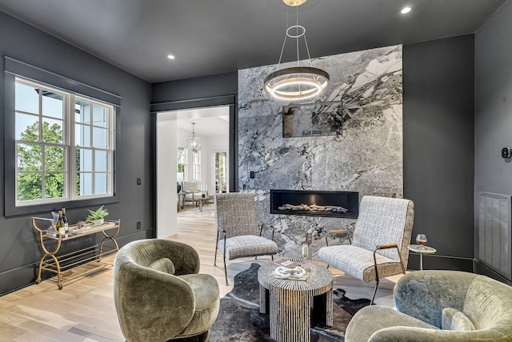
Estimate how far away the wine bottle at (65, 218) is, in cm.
295.9
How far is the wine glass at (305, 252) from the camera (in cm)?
240.8
